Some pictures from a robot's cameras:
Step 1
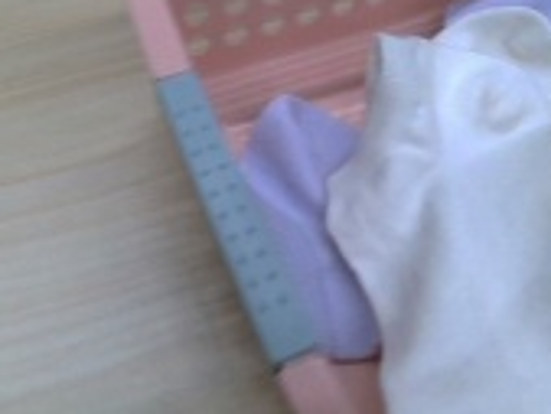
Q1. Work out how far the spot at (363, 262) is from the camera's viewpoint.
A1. 231 millimeters

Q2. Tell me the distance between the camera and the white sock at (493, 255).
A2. 227 millimeters

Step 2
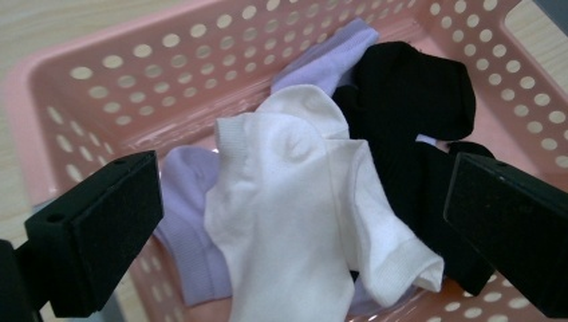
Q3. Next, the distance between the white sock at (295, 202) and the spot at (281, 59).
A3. 109 millimeters

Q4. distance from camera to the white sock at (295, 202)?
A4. 169 millimeters

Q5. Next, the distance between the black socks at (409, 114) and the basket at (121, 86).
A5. 185 millimeters

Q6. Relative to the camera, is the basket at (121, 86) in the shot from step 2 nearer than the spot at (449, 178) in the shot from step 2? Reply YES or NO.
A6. YES

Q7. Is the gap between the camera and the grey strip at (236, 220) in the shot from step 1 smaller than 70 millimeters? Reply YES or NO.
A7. NO

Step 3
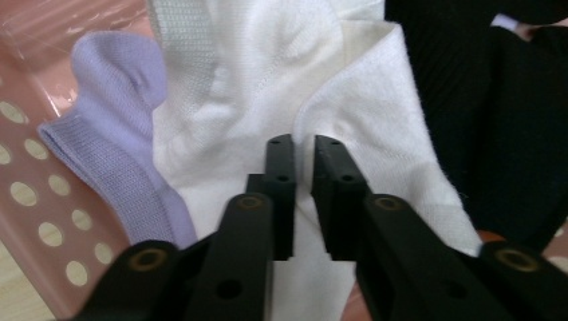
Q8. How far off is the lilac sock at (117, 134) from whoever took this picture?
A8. 121 millimeters

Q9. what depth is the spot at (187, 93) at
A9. 94 millimeters

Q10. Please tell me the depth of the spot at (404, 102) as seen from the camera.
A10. 93 millimeters

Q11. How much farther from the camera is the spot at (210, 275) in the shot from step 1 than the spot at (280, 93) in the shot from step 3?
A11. 145 millimeters

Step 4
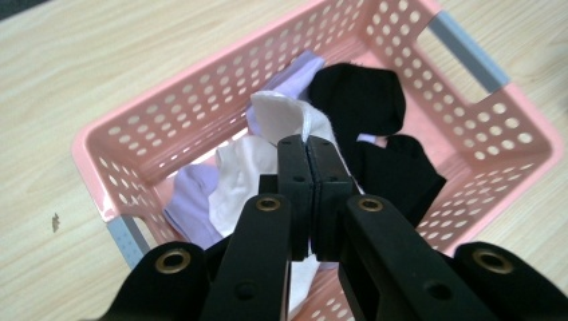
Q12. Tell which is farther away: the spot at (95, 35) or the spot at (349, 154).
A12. the spot at (95, 35)

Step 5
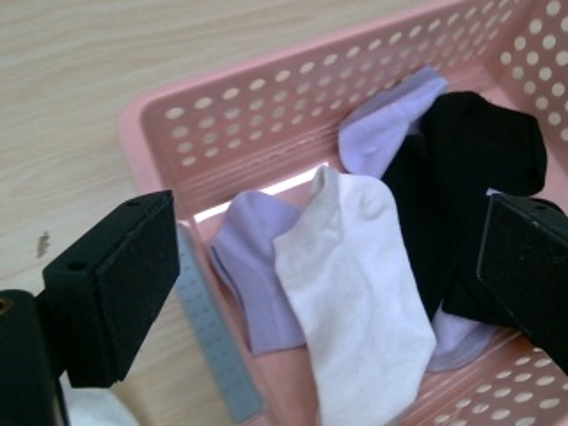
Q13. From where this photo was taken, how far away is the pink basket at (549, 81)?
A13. 269 millimeters

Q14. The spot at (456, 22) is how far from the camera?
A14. 242 millimeters

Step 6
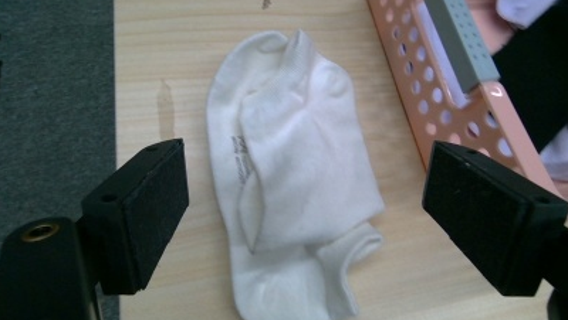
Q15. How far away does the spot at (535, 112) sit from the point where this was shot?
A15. 222 millimeters

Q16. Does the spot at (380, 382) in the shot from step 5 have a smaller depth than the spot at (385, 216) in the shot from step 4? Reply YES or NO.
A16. NO

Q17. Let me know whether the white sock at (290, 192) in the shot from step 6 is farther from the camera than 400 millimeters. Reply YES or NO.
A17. NO

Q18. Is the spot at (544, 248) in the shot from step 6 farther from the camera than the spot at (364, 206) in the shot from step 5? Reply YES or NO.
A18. NO

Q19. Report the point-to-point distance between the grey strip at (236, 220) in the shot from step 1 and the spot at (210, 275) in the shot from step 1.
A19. 88 millimeters

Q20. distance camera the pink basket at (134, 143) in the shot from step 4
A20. 235 millimeters

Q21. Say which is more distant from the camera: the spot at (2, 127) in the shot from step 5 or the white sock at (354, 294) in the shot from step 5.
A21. the spot at (2, 127) in the shot from step 5

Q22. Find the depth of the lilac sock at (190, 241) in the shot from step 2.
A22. 175 millimeters

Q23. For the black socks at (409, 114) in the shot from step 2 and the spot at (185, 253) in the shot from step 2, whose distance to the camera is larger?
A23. the black socks at (409, 114) in the shot from step 2

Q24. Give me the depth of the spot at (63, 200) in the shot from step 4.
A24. 260 millimeters

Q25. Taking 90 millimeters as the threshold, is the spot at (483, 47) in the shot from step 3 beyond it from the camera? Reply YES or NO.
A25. YES

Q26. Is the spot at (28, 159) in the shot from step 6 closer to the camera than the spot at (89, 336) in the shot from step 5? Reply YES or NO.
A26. NO

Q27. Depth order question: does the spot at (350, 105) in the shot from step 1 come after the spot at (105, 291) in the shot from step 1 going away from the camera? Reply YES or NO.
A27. YES

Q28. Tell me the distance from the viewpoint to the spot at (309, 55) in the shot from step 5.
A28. 204 millimeters

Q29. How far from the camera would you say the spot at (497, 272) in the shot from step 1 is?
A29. 224 millimeters

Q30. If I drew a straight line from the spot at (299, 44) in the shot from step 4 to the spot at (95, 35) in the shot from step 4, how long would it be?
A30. 217 millimeters

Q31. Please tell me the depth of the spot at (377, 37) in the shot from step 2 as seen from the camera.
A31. 214 millimeters

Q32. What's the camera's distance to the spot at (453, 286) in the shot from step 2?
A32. 181 millimeters

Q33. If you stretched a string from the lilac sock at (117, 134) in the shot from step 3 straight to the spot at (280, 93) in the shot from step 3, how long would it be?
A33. 73 millimeters

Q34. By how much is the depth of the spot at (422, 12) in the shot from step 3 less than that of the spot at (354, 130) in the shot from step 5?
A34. 148 millimeters

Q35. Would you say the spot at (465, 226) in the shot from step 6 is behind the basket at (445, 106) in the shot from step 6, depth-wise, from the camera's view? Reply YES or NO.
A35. NO

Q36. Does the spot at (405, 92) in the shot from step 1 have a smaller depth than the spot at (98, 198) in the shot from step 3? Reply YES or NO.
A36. NO

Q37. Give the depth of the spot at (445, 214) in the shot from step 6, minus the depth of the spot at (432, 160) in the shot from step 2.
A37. -101 millimeters

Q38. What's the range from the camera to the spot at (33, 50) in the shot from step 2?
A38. 218 millimeters

